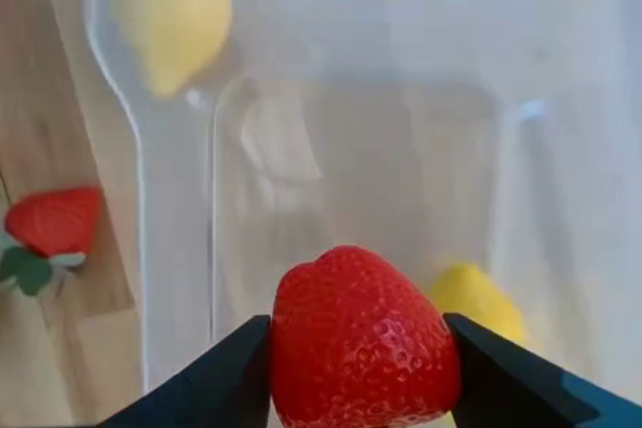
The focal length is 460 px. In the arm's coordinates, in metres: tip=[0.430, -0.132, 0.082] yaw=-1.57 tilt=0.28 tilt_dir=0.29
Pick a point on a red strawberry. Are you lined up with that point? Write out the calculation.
Red strawberry: at (360, 347)
Where the gripper would land: (363, 333)
Error right in the picture ≈ -0.001 m
Error up in the picture ≈ 0.004 m
Picture right, in the arm's axes = (cos(yaw), sin(yaw)) = (cos(-1.57), sin(-1.57)) = (0.001, -1.000)
Picture up, in the arm's axes = (-sin(yaw), cos(yaw)) = (1.000, 0.001)
Move = error right · picture right + error up · picture up = -0.001 · (0.001, -1.000) + 0.004 · (1.000, 0.001) = (0.004, 0.001) m
New position = tip + move = (0.430, -0.132) + (0.004, 0.001) = (0.434, -0.131) m
Length of the move = √(0.004² + 0.001²) = 0.004 m
Lined up (within 0.02 m)? 0.004 < 0.02, so yes
